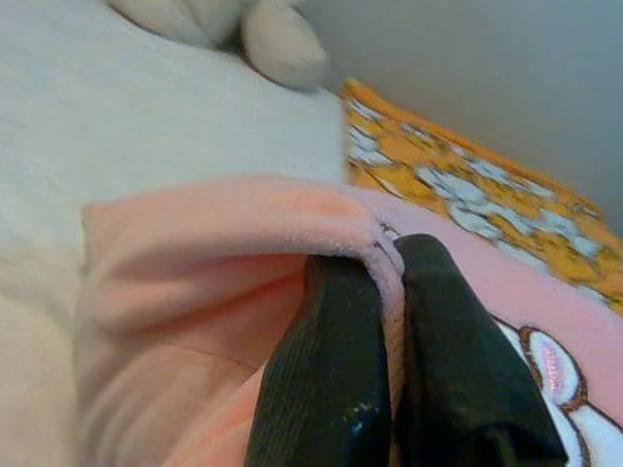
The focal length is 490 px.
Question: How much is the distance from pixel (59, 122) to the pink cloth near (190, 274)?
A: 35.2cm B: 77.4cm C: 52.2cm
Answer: C

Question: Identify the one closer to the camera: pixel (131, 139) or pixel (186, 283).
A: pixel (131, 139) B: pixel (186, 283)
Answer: B

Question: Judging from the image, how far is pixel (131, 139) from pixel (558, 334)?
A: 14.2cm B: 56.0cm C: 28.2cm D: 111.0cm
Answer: B

